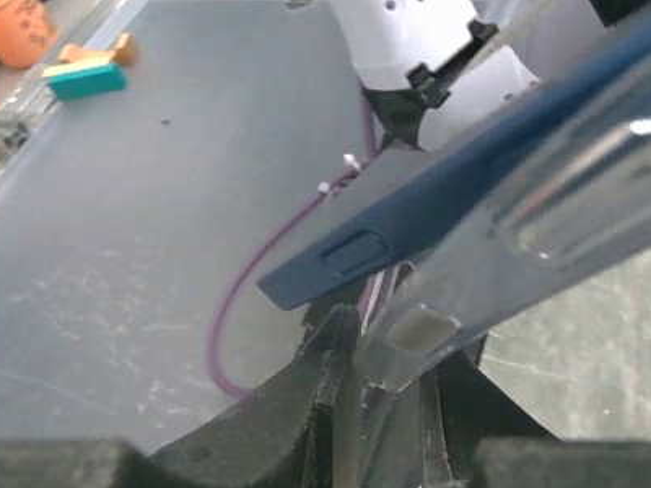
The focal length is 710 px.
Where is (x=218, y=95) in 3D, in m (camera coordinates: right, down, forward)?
(-0.099, -0.143, 0.692)

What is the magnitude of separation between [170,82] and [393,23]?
1.349 ft

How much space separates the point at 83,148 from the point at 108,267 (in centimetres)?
16.6

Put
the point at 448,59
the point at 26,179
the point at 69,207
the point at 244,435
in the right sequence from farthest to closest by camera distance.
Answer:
the point at 26,179 → the point at 69,207 → the point at 448,59 → the point at 244,435

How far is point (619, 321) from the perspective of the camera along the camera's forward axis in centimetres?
42.2

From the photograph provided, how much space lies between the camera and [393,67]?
38.2cm

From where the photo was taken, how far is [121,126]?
0.707 m

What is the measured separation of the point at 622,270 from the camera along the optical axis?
0.440 metres

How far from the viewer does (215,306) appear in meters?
0.530

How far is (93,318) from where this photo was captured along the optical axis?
1.844 feet

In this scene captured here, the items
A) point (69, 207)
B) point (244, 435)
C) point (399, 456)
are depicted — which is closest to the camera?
point (244, 435)

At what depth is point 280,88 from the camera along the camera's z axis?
2.188ft

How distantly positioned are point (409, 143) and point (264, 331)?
0.571ft

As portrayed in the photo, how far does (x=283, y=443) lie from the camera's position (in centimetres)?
7.7

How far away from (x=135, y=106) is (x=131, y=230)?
0.168 metres

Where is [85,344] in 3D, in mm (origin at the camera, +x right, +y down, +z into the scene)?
(-174, 73, 550)

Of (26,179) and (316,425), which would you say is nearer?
(316,425)

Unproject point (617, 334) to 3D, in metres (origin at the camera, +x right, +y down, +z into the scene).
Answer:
(0.181, 0.056, 0.418)

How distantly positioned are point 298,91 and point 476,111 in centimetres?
29.3

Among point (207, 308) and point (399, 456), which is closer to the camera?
point (399, 456)

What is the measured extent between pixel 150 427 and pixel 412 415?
0.176m

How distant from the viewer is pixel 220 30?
2.499 ft

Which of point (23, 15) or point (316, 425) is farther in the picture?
point (23, 15)
